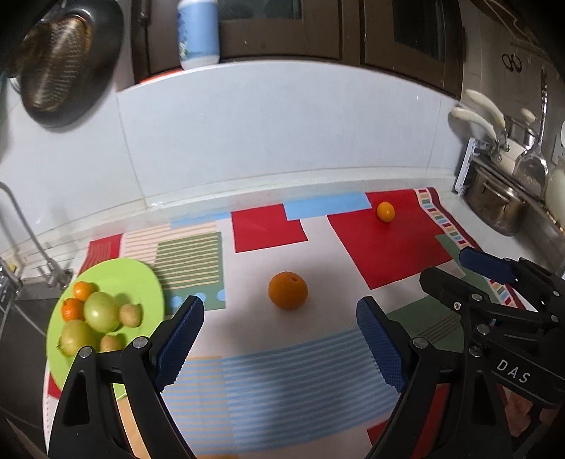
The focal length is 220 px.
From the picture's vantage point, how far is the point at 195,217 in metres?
0.338

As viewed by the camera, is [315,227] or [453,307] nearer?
[453,307]

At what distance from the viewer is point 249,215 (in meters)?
0.341

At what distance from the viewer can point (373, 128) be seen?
1.056 ft

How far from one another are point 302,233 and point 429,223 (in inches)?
9.73

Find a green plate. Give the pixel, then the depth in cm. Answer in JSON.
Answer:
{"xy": [141, 282], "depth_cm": 23.4}

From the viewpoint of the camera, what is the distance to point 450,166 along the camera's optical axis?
1.353 ft

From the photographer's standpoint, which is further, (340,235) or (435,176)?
(435,176)

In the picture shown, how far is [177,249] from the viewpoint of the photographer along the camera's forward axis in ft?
0.980

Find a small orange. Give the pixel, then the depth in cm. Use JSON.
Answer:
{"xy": [385, 211], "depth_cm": 32.6}

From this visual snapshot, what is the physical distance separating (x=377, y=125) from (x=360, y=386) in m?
0.389

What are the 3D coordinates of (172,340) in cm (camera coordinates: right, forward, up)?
(-4.4, 7.4, -4.1)

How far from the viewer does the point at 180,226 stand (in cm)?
32.7

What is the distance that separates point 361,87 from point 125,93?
0.360 meters

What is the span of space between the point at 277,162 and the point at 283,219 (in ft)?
0.301

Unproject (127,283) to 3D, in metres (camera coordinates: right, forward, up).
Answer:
(-0.207, 0.238, -0.060)

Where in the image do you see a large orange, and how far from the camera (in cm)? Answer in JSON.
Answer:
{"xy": [287, 290], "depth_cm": 21.2}

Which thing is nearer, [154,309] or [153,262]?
[154,309]

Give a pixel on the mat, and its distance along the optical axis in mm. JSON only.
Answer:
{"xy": [268, 371], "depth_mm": 177}

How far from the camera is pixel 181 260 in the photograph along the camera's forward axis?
28.5 centimetres

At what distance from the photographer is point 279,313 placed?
0.741ft
